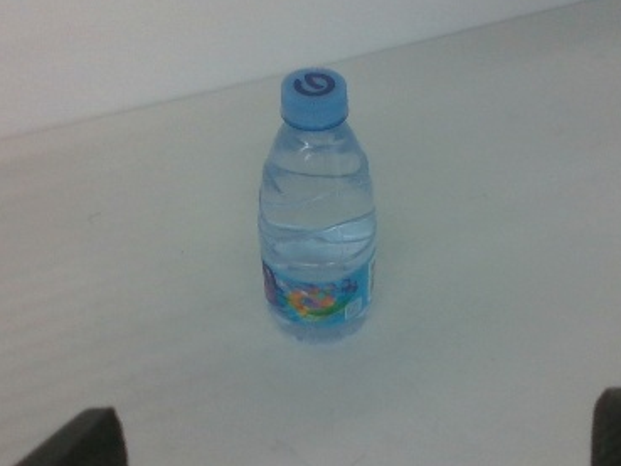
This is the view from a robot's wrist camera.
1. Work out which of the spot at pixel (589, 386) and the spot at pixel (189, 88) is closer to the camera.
Of the two, the spot at pixel (589, 386) and the spot at pixel (189, 88), the one nearest the camera is the spot at pixel (589, 386).
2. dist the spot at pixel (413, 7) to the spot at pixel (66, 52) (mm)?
The actual distance between the spot at pixel (413, 7) and the spot at pixel (66, 52) is close to 309 millimeters.
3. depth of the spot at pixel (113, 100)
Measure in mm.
The photo places the spot at pixel (113, 100) at a depth of 643 millimeters.
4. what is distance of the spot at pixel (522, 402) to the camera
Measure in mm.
The spot at pixel (522, 402) lies at roughly 421 millimeters from the camera.
